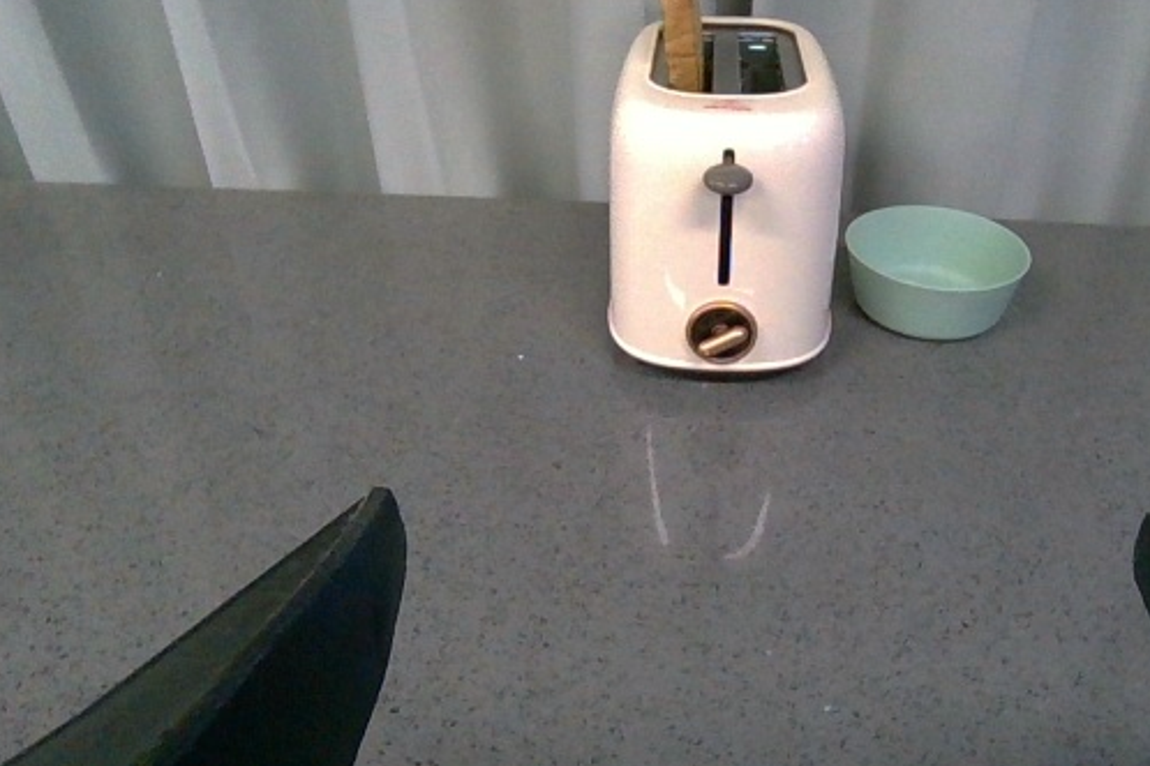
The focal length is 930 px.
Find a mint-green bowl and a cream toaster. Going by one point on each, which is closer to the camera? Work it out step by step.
Mint-green bowl: at (915, 252), depth ≈ 66.7 cm
Cream toaster: at (723, 176), depth ≈ 44.9 cm
Comparison: 44.9 < 66.7
Answer: cream toaster
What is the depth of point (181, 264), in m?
0.68
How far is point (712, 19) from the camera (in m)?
0.65
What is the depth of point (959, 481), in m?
0.48
